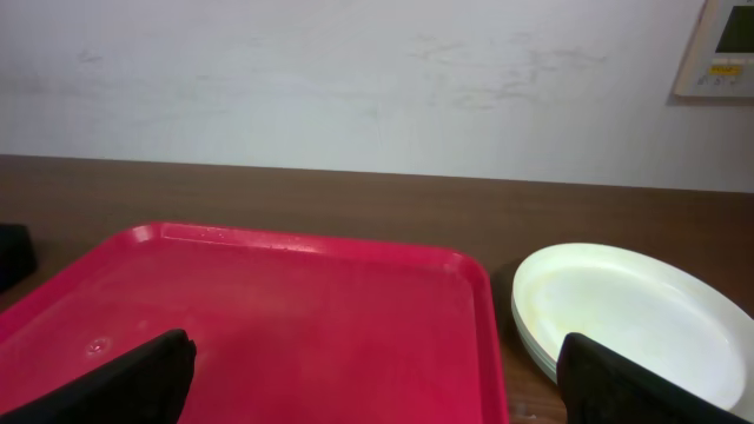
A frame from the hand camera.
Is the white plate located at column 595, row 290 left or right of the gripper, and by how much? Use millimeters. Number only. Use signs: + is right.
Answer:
206
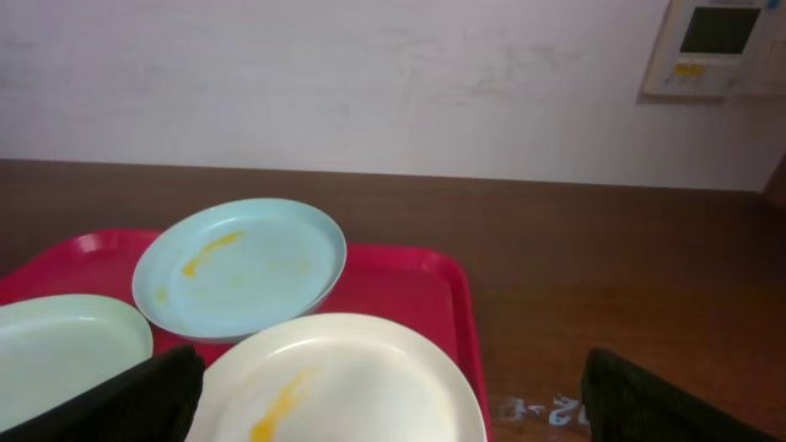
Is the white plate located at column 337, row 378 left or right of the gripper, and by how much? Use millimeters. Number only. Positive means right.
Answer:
-38
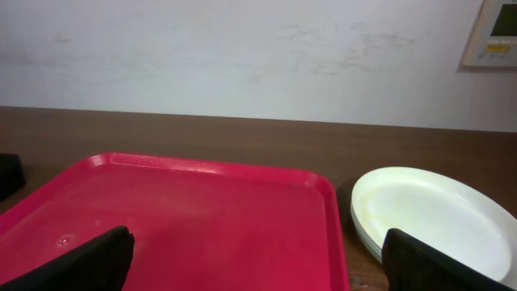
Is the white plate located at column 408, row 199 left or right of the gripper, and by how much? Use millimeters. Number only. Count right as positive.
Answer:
206
